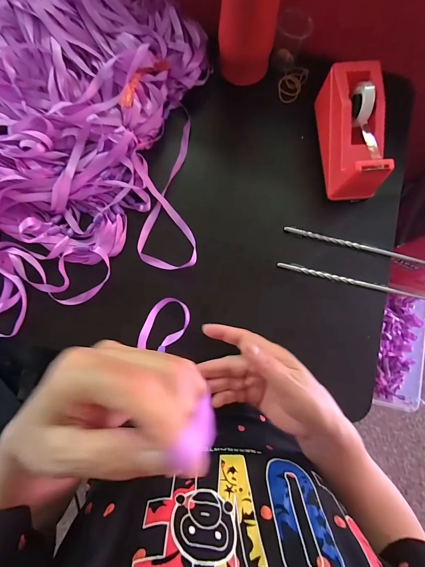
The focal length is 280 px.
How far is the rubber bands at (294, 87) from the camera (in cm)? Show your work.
Opposite edges: (301, 67), (282, 103)
Physical size: about 5.9 cm
Apparent size = sqrt((301 - 282)^2 + (103 - 67)^2) = 41 px
Depth = focal length * physical size / apparent size = 280 * 5.9 / 41 = 40.3 cm
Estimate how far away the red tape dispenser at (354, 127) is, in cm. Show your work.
Opposite edges: (344, 62), (362, 199)
Physical size: about 17.7 cm
Apparent size = sqrt((362 - 344)^2 + (199 - 62)^2) = 138 px
Depth = focal length * physical size / apparent size = 280 * 17.7 / 138 = 35.9 cm
